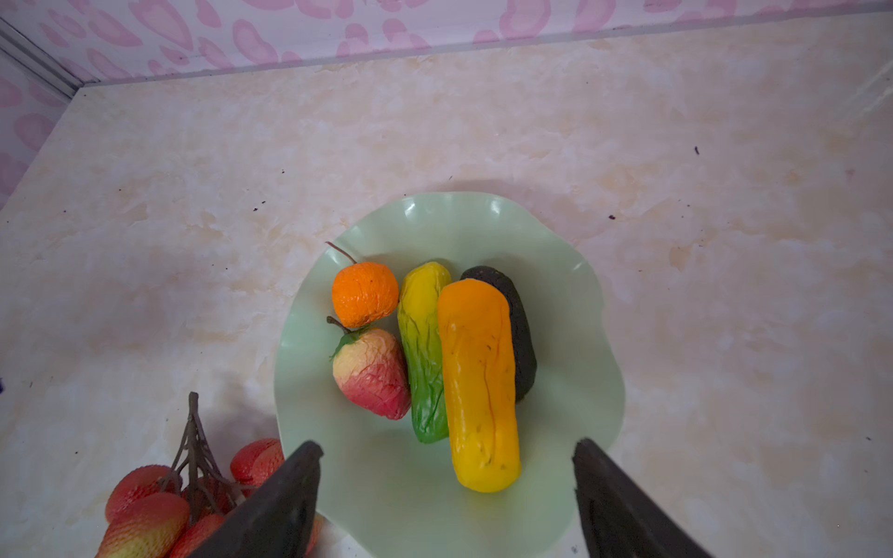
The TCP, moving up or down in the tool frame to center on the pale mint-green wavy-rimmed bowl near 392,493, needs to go 12 cm down.
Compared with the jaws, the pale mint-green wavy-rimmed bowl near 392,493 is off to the left.
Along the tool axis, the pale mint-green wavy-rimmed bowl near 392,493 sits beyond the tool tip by 6 cm.
